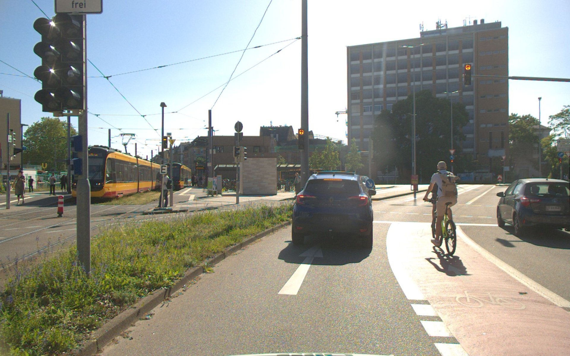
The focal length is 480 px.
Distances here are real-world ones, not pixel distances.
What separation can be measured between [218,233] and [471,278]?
19.0ft

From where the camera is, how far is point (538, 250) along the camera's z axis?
33.8ft

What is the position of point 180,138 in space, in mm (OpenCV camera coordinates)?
(-5704, -1852, 25132)

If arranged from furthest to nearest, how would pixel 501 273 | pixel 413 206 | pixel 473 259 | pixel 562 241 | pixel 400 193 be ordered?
pixel 400 193
pixel 413 206
pixel 562 241
pixel 473 259
pixel 501 273

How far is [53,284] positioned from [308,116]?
48.5 ft

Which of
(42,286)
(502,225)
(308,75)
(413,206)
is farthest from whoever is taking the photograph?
(413,206)

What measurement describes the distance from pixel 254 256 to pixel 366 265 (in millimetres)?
2102

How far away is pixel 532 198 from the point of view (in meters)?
12.6

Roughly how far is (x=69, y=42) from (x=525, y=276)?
7281 mm

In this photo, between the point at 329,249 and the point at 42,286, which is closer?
the point at 42,286

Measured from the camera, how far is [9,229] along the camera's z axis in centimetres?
1490

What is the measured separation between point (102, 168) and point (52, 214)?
11270mm

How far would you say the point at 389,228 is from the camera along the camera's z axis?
1409 cm

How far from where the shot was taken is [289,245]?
10415mm

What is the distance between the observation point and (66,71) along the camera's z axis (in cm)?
558

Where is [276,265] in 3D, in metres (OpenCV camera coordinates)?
(-0.23, 1.49, 8.28)

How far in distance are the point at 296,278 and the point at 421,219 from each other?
11157 mm

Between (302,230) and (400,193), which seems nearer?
(302,230)

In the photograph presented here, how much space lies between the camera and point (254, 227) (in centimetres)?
1217

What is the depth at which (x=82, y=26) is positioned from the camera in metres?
5.51

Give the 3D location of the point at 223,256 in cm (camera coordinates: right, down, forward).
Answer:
(-118, 137, 848)

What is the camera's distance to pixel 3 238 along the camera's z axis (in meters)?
12.5

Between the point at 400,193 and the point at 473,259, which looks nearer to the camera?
the point at 473,259
